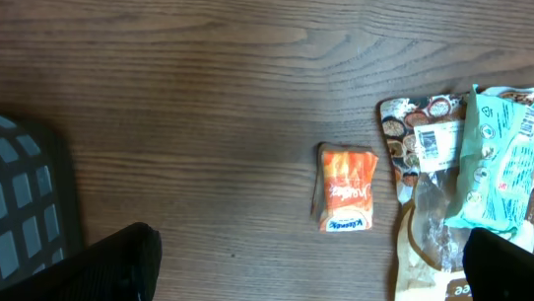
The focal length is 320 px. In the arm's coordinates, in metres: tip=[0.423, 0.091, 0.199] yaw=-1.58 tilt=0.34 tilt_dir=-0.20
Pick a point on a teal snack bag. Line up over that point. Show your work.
Teal snack bag: at (506, 111)
Spot straight below the gripper: (294, 137)
Error right in the image: about 0.176 m
Error up in the image: about 0.029 m
Image right, in the arm's axes = (cos(yaw), sin(yaw)) = (cos(-1.58), sin(-1.58)) = (-0.009, -1.000)
Image up, in the arm's axes = (-sin(yaw), cos(yaw)) = (1.000, -0.009)
Move = error right * image right + error up * image up = 0.176 * (-0.009, -1.000) + 0.029 * (1.000, -0.009) = (0.027, -0.176) m
Target = tip + move = (0.423, 0.091) + (0.027, -0.176) = (0.450, -0.085) m
Distance to move = sqrt(0.027^2 + (-0.176)^2) = 0.178 m
Already lined up (within 0.02 m)? 0.178 >= 0.02, so no
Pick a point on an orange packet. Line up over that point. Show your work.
Orange packet: at (342, 197)
Spot straight below the gripper: (294, 137)
Error right in the image: about 0.041 m
Error up in the image: about -0.047 m
Image right, in the arm's axes = (cos(yaw), sin(yaw)) = (cos(-1.58), sin(-1.58)) = (-0.009, -1.000)
Image up, in the arm's axes = (-sin(yaw), cos(yaw)) = (1.000, -0.009)
Move = error right * image right + error up * image up = 0.041 * (-0.009, -1.000) + (-0.047) * (1.000, -0.009) = (-0.047, -0.041) m
Target = tip + move = (0.423, 0.091) + (-0.047, -0.041) = (0.376, 0.050) m
Distance to move = sqrt((-0.047)^2 + (-0.041)^2) = 0.062 m
Already lined up (within 0.02 m)? 0.062 >= 0.02, so no
